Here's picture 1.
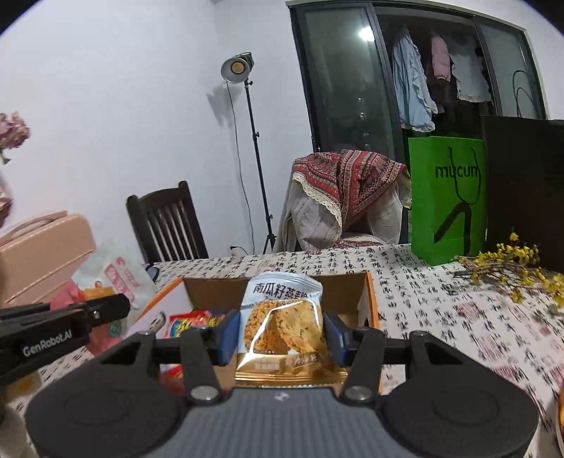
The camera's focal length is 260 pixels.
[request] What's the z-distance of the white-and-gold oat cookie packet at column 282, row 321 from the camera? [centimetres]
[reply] 13.2
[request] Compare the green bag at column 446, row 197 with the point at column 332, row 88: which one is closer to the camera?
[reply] green bag at column 446, row 197
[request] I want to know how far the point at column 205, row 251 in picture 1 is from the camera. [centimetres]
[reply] 124.8
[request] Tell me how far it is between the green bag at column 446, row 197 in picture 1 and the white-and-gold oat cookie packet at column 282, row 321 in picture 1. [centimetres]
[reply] 47.6
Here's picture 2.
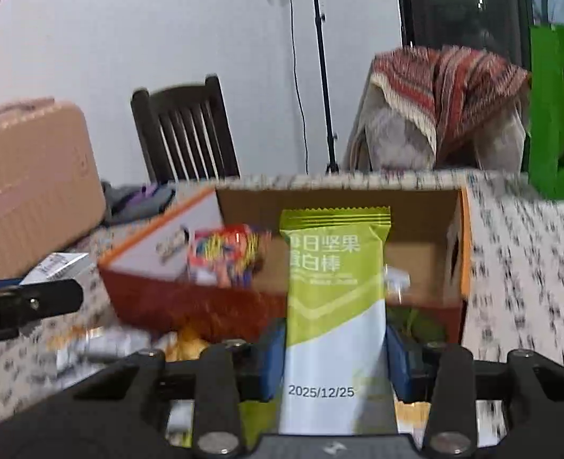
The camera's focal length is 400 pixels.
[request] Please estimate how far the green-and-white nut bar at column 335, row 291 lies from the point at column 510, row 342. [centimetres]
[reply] 21.0
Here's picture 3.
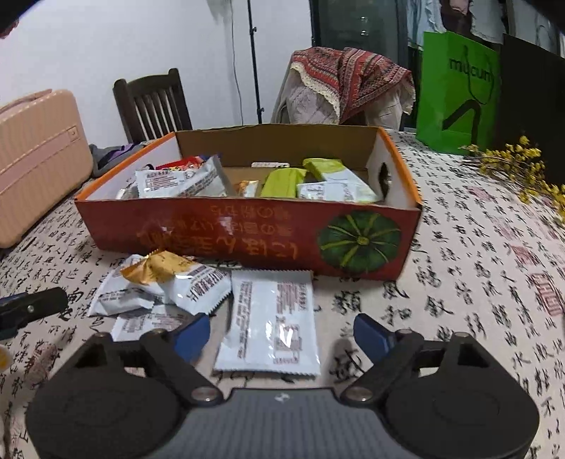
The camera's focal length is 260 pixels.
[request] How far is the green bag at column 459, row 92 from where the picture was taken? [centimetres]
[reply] 35.3
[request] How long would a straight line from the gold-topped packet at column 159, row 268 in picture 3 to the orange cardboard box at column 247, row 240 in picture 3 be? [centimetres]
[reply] 6.9
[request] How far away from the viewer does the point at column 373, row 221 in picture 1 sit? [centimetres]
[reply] 118.8
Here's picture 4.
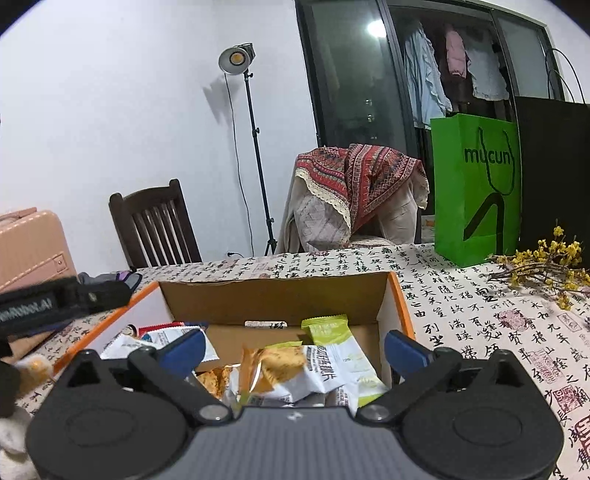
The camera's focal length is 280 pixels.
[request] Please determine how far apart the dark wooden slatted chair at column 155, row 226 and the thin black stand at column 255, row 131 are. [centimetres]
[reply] 90.4
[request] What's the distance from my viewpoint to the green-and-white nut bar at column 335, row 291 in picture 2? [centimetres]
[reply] 14.6
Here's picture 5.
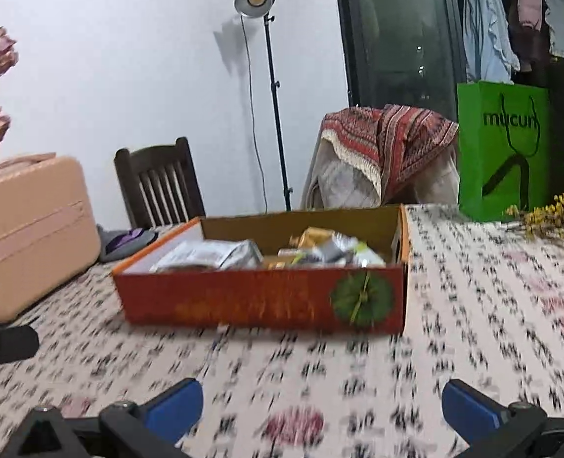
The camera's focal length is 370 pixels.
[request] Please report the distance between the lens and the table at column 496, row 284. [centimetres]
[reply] 37.6
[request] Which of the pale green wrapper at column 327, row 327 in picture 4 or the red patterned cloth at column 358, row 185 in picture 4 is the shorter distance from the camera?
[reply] pale green wrapper
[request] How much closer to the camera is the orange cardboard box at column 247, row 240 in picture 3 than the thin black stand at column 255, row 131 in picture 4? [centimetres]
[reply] 136.1
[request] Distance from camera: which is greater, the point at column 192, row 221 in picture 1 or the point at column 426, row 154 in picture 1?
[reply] point at column 192, row 221 in picture 1
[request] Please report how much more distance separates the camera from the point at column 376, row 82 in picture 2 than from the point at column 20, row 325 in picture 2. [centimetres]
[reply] 101.5
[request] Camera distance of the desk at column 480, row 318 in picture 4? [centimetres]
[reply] 28.1
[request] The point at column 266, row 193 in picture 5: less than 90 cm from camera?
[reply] no
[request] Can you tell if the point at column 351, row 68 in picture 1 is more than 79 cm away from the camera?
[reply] yes
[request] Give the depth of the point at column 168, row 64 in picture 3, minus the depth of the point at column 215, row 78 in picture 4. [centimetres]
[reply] -69.2
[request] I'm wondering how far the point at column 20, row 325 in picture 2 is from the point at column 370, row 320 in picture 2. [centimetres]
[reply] 14.2
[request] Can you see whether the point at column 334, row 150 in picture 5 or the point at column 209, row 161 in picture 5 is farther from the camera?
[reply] point at column 209, row 161 in picture 5
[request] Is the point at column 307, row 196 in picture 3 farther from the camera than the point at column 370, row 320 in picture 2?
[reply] yes
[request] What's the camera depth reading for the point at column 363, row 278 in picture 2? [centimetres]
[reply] 14.9
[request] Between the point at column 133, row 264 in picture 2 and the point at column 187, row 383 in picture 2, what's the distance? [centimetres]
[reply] 33.5
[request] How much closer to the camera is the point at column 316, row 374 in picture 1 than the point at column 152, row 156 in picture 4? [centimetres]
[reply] 88.3
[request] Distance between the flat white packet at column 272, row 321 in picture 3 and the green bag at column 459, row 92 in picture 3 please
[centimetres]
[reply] 53.9
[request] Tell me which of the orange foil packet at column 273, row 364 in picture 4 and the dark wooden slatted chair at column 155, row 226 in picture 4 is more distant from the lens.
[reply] dark wooden slatted chair
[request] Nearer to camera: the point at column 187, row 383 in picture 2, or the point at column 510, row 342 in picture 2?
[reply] point at column 187, row 383 in picture 2
